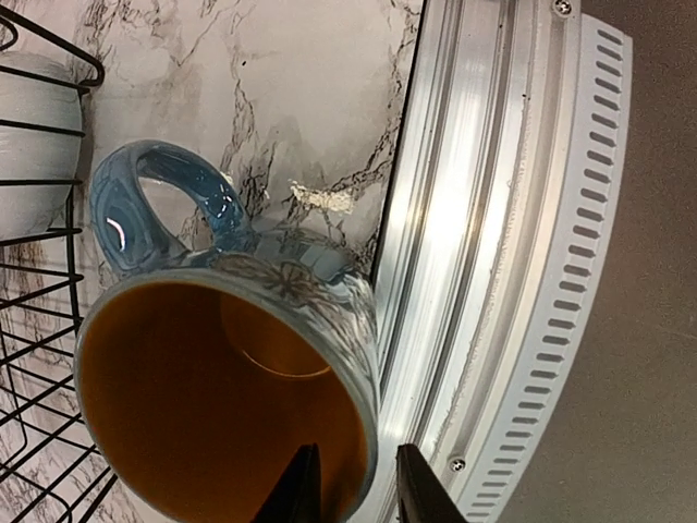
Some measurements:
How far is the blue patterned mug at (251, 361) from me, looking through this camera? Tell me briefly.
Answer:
Close to 18.2 cm.
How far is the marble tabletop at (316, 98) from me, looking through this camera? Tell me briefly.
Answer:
Close to 16.9 cm.
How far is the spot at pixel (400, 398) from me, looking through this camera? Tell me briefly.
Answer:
Close to 19.7 cm.
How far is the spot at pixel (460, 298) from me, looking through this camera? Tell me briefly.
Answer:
Close to 18.4 cm.
